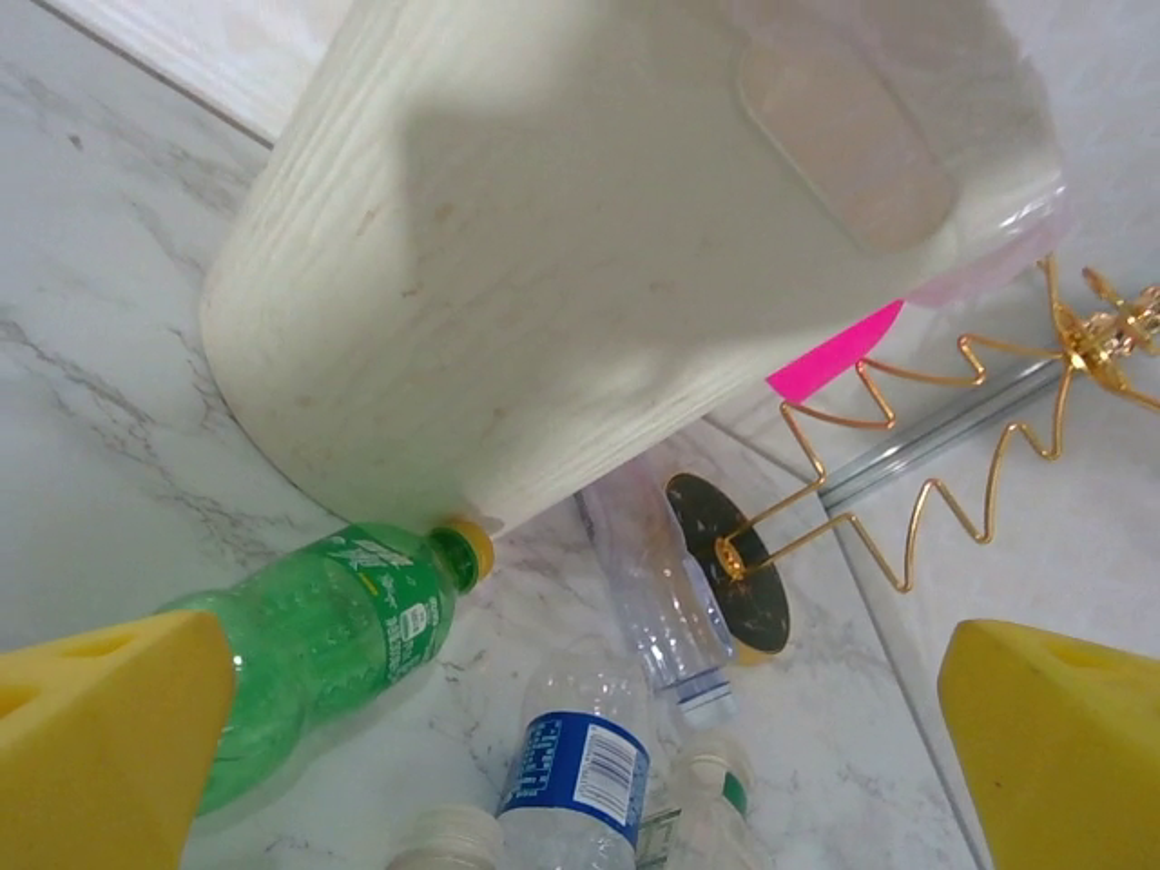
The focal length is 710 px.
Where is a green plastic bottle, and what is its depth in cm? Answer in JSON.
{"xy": [318, 644], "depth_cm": 22.3}
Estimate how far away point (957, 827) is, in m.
0.629
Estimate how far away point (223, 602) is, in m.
0.215
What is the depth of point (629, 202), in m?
0.214
